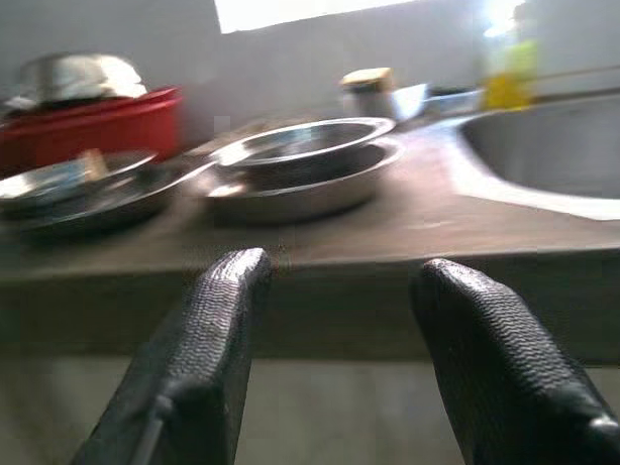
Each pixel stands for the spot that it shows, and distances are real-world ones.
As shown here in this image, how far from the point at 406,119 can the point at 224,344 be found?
64.5 cm

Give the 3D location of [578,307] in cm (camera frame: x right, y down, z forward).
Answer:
(14.7, 4.1, 22.2)

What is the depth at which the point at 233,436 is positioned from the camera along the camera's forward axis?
68 mm

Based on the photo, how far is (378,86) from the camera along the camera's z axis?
61.7 cm

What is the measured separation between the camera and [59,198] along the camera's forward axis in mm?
339

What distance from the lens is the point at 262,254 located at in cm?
9.8

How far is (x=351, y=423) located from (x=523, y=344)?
0.960ft

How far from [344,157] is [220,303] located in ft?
0.827

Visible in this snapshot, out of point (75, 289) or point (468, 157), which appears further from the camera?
point (468, 157)

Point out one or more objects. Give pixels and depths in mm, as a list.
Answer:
- stacked bowls (296, 162): 295 mm

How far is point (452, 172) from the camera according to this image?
369mm

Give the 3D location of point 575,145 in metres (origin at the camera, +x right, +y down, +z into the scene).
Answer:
(0.426, -0.140, 0.646)

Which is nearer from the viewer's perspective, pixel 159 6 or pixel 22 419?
pixel 22 419

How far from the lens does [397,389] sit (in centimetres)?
29.9

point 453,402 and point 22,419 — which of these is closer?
point 453,402

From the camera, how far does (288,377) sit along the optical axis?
31.4 centimetres

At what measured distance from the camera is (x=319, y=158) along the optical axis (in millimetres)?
297

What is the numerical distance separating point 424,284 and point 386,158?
239 millimetres
